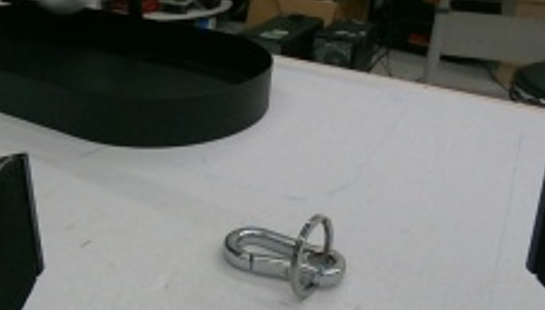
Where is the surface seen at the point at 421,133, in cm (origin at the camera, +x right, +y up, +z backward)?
(9.0, 1.3, -32.6)

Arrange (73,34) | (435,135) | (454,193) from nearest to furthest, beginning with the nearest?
(454,193) → (435,135) → (73,34)

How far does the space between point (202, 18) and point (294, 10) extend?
621mm

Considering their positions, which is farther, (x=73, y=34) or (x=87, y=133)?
(x=73, y=34)

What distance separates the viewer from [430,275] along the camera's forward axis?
0.21 metres

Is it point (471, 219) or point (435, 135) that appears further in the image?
point (435, 135)

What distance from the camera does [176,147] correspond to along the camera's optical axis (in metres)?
0.29

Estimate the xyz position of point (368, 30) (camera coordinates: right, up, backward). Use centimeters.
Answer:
(34.0, 44.9, -190.9)

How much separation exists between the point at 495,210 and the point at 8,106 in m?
0.28

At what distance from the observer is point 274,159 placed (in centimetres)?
28.5

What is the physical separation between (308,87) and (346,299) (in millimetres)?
224

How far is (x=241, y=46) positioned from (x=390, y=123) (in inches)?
4.90

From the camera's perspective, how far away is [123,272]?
193mm

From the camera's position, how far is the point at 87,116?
28.4 cm

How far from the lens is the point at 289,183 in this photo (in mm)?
262

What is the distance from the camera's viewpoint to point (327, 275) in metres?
0.19

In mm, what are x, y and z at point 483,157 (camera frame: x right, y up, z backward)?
(117, -1, -302)

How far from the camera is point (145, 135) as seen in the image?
0.28 meters

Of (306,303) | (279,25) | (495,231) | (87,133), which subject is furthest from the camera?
(279,25)

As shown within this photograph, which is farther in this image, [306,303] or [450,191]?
[450,191]

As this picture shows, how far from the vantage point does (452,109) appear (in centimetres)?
36.5

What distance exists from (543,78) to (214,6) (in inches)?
94.41

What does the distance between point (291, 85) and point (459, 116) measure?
118mm
